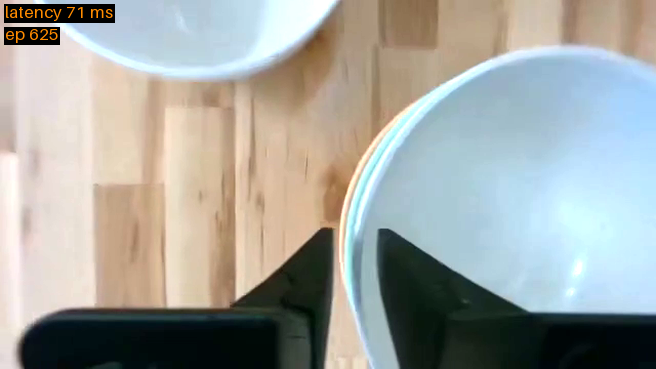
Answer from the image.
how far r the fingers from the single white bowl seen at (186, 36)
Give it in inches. 7.1 inches
